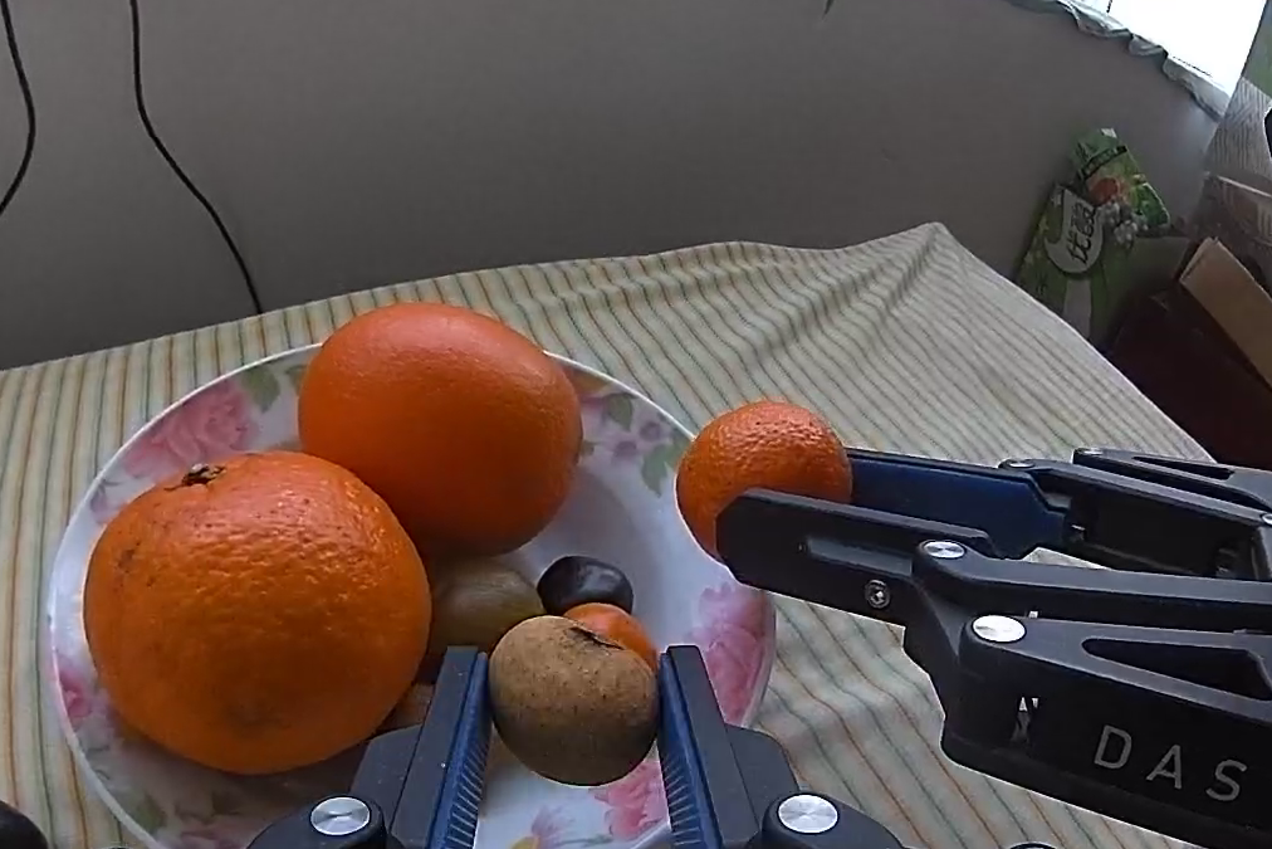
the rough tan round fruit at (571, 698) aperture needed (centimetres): 3
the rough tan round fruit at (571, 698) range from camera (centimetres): 11
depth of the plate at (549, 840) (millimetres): 136
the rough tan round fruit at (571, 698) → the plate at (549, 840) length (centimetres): 5
